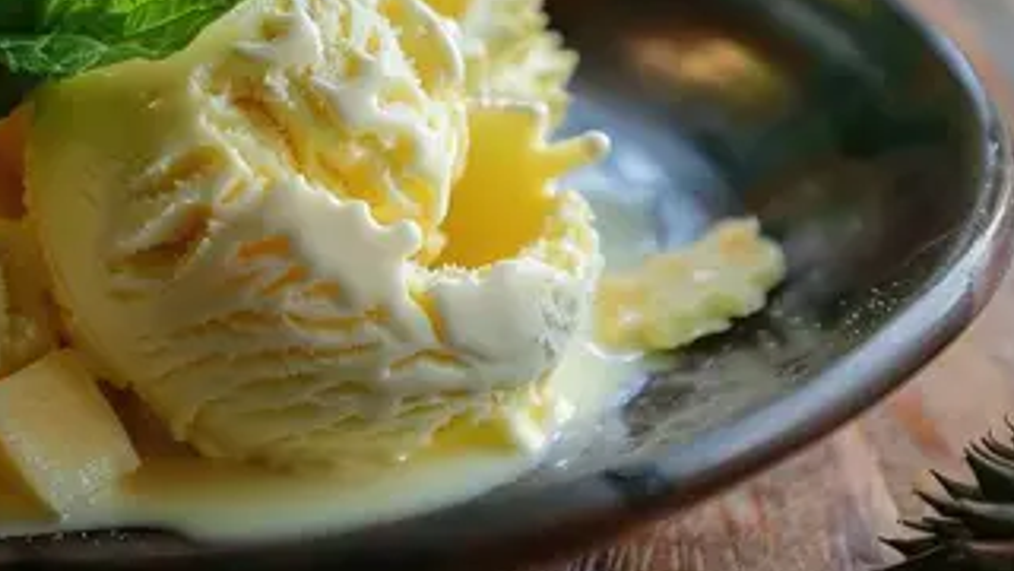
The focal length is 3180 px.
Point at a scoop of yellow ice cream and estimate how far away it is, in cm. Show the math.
Position in the image: (315, 229)
Edges: (30, 141), (587, 312)
Size in the image = sqrt((587 - 30)^2 + (312 - 141)^2) = 583 px
Actual size ≈ 5.8 cm
Distance from the camera = focal length * actual size / size in the image = 3180 * 5.8 / 583 = 31.6 cm
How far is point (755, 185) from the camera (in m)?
0.38
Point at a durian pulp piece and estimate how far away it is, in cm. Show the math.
Position in the image: (689, 290)
Edges: (597, 331), (781, 252)
Size in the image = sqrt((781 - 597)^2 + (331 - 252)^2) = 200 px
Actual size ≈ 2.2 cm
Distance from the camera = focal length * actual size / size in the image = 3180 * 2.2 / 200 = 35.0 cm
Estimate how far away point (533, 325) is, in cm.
31.4
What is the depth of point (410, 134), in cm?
32.2
